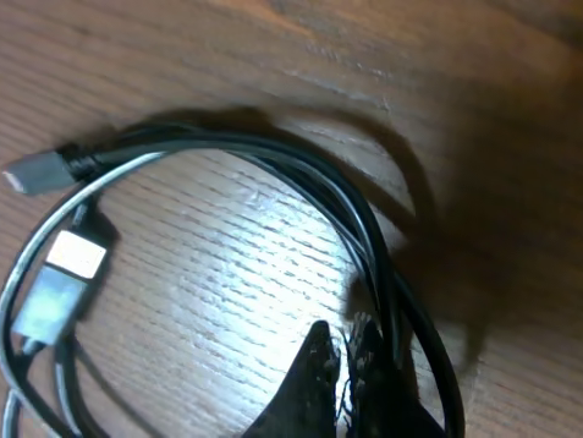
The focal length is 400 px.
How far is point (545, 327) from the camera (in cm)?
9.3
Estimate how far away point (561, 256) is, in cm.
8.8
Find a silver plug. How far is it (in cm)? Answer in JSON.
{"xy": [36, 175], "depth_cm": 10.9}
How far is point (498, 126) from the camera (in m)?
0.09
